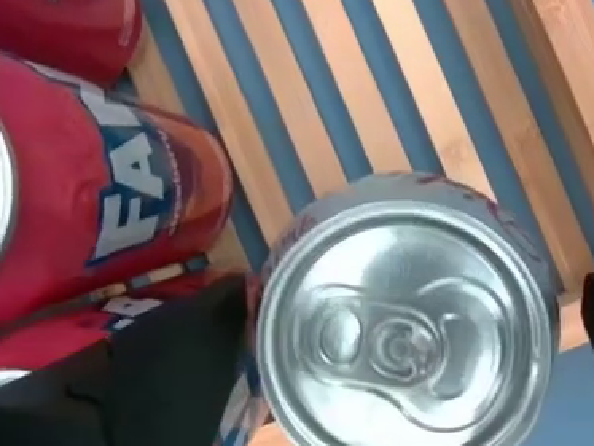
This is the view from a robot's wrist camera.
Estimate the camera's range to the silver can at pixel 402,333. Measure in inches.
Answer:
3.7 in from the camera.
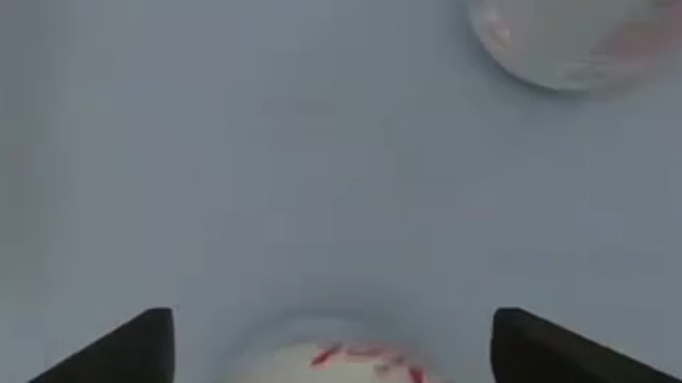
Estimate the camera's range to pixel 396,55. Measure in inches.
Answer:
8.6 in from the camera.
